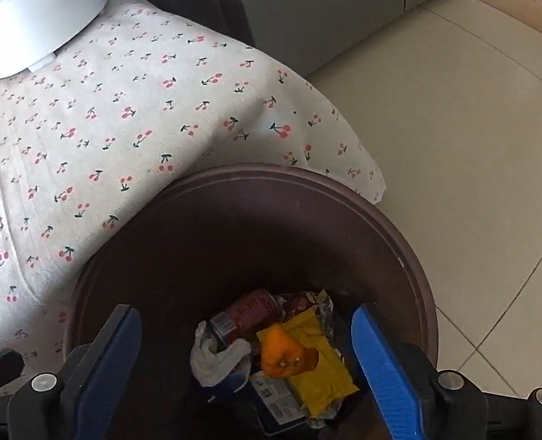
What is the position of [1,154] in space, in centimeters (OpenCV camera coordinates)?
(-28.5, -6.9, 30.0)

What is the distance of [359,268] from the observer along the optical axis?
0.293m

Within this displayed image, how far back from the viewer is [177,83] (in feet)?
0.945

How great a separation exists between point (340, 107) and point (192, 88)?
0.411m

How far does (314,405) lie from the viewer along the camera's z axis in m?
0.341

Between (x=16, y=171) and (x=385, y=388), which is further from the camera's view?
(x=16, y=171)

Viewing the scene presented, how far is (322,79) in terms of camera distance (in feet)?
2.195

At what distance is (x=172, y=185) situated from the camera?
0.861ft

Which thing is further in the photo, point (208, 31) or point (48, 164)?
point (208, 31)

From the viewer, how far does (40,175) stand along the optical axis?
0.268 meters

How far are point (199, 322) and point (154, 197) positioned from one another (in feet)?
0.700

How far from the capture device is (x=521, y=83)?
0.608 metres

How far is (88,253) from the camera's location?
0.756 feet

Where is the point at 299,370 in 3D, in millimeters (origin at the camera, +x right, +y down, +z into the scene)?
(32, 158, 355)

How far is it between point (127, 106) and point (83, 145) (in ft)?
0.169

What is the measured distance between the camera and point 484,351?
0.424 metres

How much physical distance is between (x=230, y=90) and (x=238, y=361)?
30.5 centimetres

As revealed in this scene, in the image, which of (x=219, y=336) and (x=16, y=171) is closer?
(x=16, y=171)

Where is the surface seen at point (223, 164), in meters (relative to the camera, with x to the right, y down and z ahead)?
(-0.037, -0.044, 0.280)

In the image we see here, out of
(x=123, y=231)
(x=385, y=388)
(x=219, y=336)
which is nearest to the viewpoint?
(x=385, y=388)

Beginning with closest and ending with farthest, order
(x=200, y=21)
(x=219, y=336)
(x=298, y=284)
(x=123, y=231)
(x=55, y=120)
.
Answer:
(x=123, y=231)
(x=55, y=120)
(x=219, y=336)
(x=298, y=284)
(x=200, y=21)

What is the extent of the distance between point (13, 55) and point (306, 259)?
44.7 cm

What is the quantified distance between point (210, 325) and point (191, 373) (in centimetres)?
6.6
